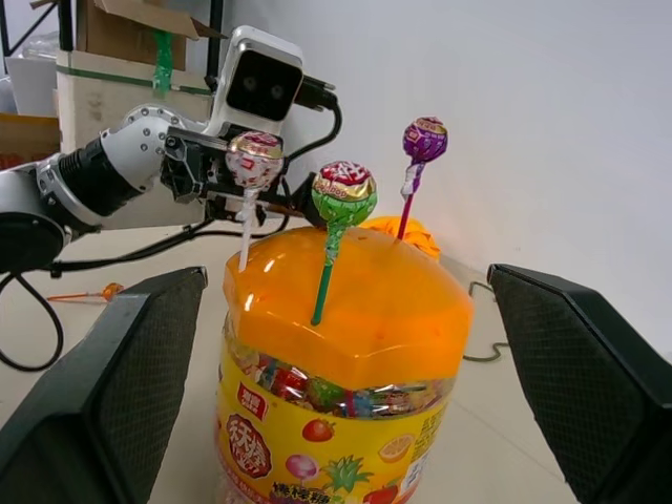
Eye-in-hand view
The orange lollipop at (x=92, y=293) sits 0.53m from the camera.
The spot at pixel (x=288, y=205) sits 0.28m from the camera.
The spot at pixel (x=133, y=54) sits 0.89m from the camera.
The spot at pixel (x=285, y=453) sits 0.21m from the camera.
